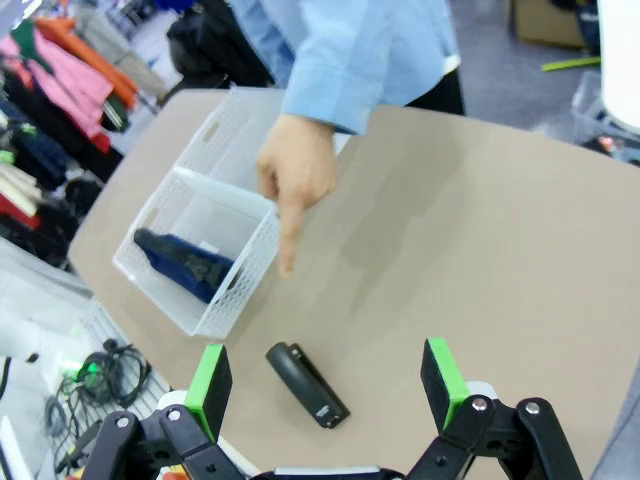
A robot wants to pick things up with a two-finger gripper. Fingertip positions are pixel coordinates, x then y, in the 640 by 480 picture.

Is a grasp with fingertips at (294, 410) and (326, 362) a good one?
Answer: Yes

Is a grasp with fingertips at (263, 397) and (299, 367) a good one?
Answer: No

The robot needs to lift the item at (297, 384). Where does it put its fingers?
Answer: [[287, 400], [331, 369]]

